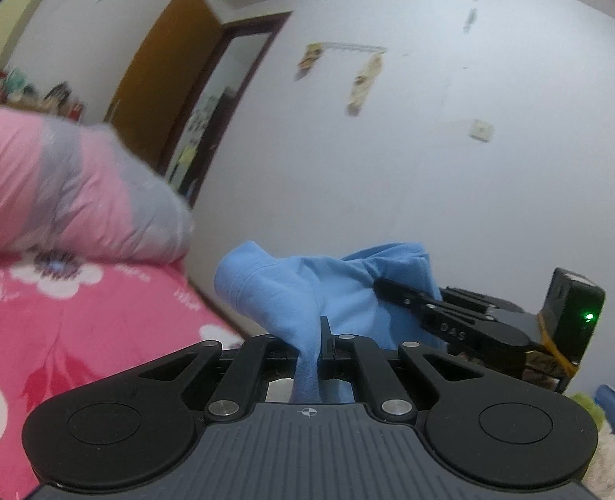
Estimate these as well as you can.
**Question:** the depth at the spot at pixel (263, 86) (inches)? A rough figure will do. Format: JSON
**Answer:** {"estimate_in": 64}

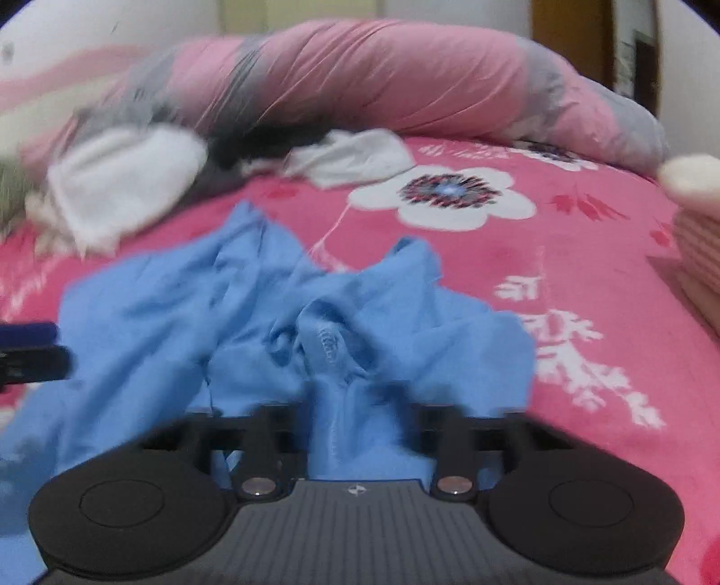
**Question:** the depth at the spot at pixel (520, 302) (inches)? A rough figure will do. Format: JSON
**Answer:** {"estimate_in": 9}

